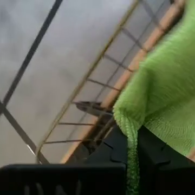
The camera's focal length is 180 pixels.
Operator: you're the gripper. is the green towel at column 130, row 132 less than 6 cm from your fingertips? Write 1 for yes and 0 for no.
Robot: 1
